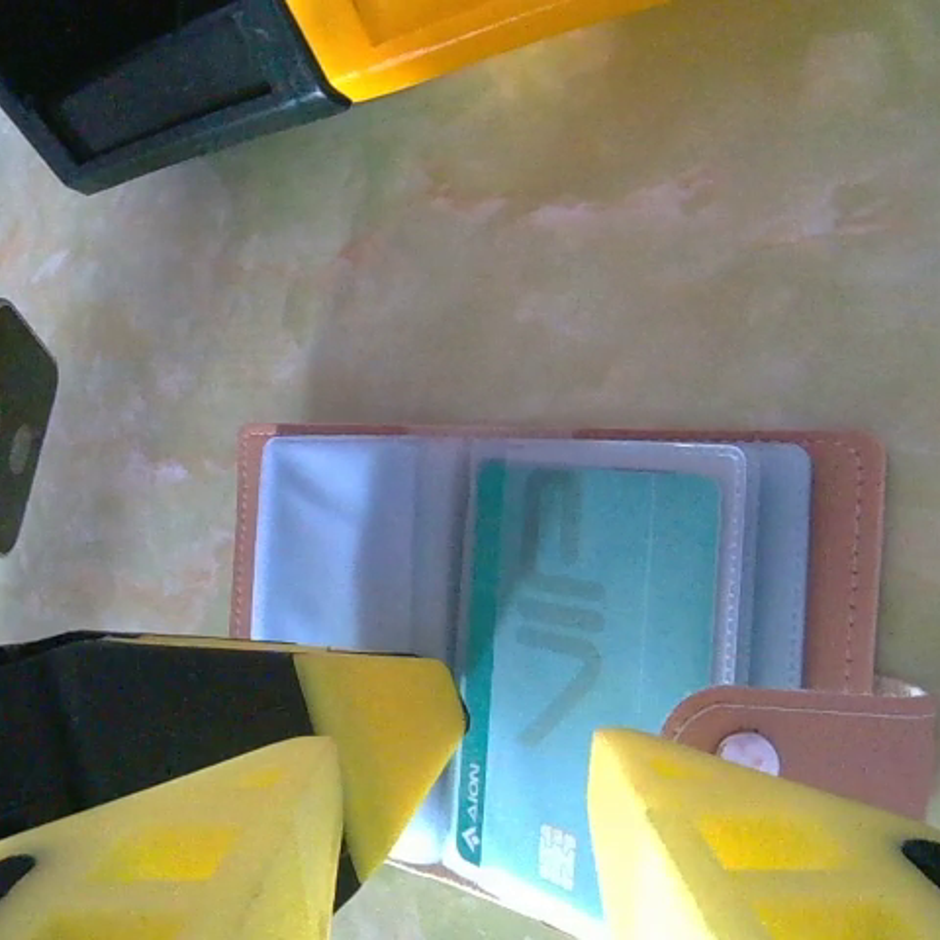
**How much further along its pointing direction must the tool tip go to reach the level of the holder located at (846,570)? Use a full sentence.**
In the pointing direction, the distance still to close between the jaws and the holder located at (846,570) is 4.0 cm.

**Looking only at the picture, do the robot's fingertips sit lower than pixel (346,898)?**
No.

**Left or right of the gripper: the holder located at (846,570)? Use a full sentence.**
Relative to the gripper, the holder located at (846,570) is on the right.

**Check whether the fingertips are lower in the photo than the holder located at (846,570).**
Yes.

